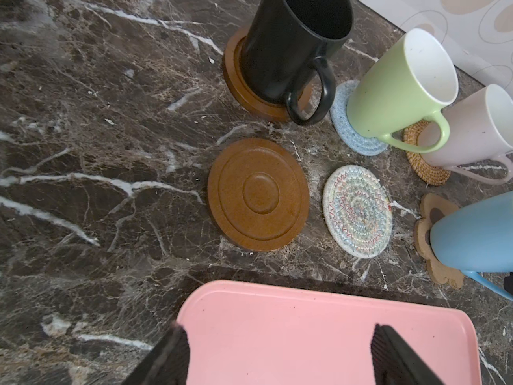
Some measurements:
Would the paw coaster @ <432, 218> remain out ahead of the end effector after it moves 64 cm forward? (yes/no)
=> no
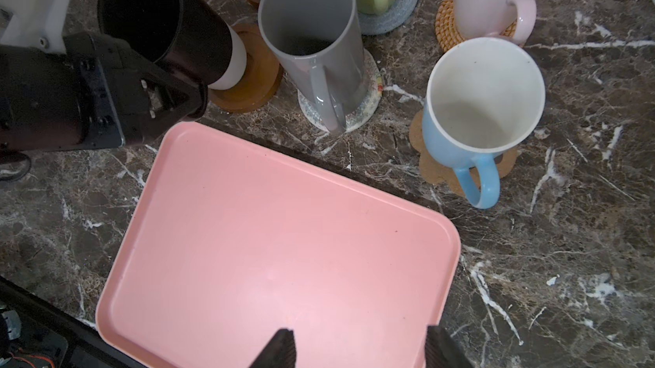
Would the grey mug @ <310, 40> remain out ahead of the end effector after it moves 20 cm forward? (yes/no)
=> yes
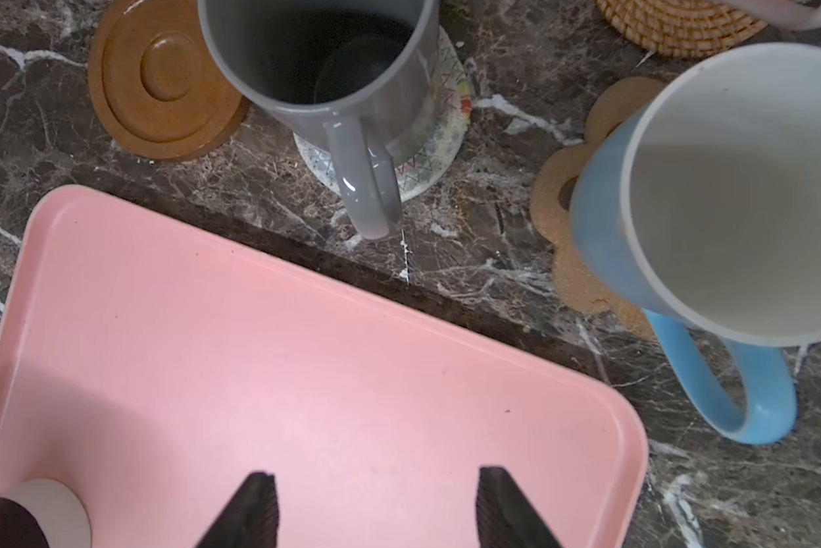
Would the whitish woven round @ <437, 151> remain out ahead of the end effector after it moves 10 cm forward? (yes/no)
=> yes
